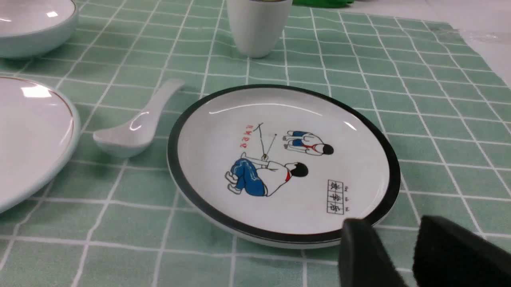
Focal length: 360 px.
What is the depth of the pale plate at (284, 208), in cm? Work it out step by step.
Real size ≈ 18.4 cm
Edge pixels: (168, 143), (398, 189)
Size in pixels = sqrt((398 - 168)^2 + (189 - 143)^2) = 235 px
Distance from the camera = focal length * real size / size in pixels = 360 * 18.4 / 235 = 28.2 cm
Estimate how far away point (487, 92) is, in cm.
44.7
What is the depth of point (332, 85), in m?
0.422
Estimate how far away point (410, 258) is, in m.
0.257
